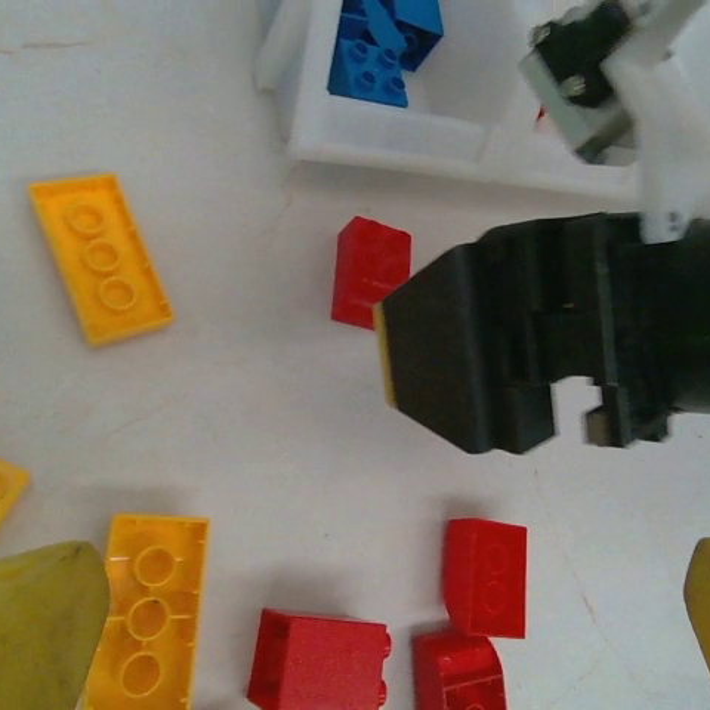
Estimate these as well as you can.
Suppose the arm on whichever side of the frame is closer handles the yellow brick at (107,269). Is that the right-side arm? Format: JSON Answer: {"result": "no"}
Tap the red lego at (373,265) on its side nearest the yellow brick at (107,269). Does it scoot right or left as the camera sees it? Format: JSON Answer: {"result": "right"}
